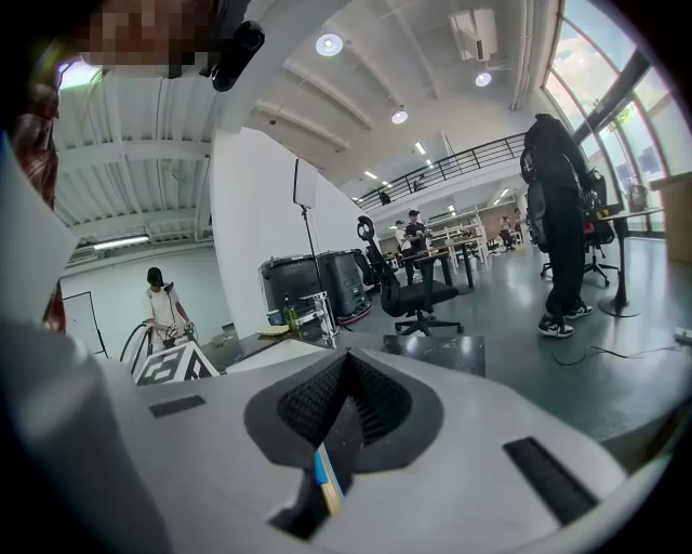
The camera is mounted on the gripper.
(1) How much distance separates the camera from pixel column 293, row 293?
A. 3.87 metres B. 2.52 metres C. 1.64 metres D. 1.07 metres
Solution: C
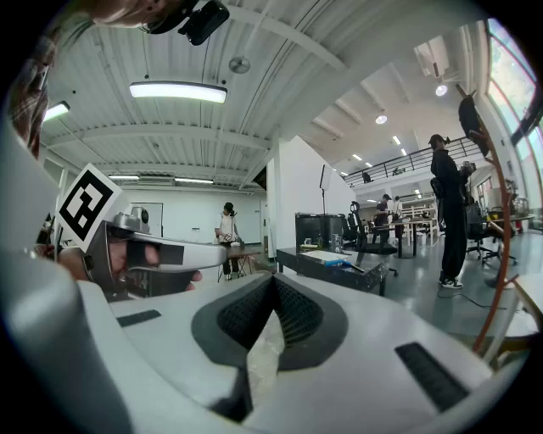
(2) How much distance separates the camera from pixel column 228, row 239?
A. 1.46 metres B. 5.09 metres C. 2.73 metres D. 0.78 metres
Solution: C
